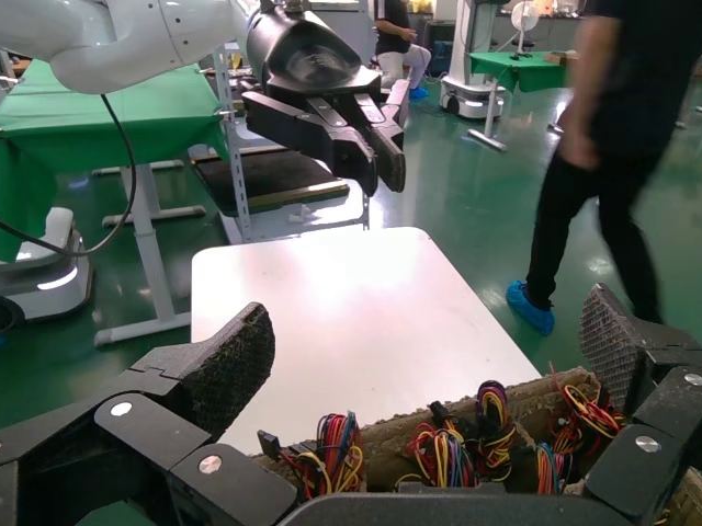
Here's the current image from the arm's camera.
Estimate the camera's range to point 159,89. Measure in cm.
166.4cm, roughly.
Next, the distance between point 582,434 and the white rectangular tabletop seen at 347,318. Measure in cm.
Best guess: 56.2cm.
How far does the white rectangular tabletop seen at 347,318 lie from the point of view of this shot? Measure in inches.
I'd estimate 36.6in.
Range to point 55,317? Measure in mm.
About 1895mm from the camera.
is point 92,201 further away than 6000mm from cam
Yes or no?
no
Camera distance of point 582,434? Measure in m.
The camera is 0.414m from point 582,434.
